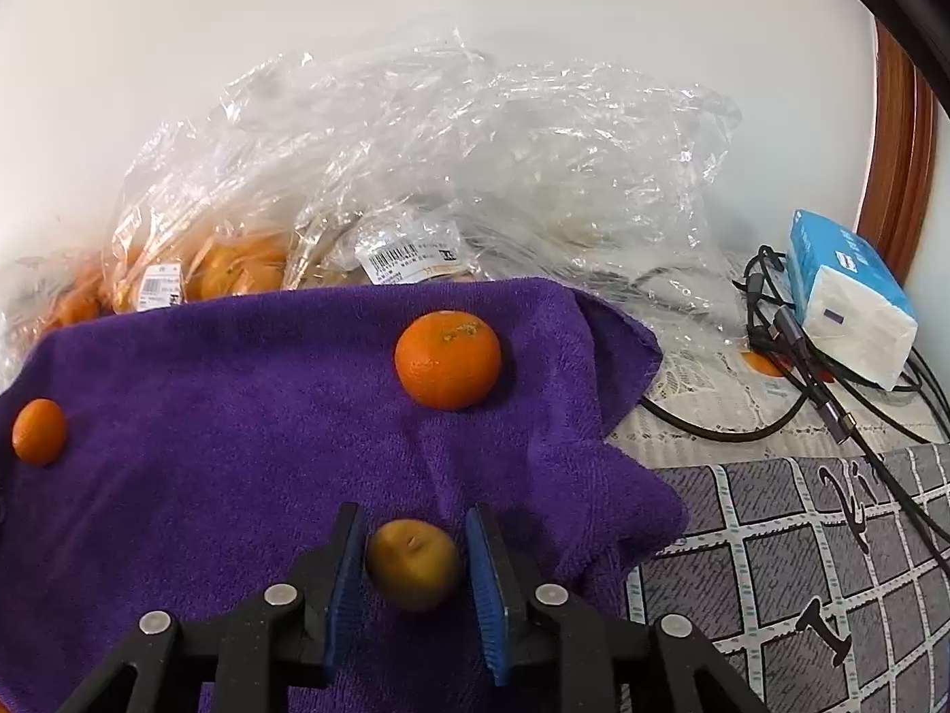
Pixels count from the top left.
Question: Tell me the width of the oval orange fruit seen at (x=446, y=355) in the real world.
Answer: 4.0 centimetres

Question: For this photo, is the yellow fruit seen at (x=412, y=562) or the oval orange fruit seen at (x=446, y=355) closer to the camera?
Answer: The yellow fruit

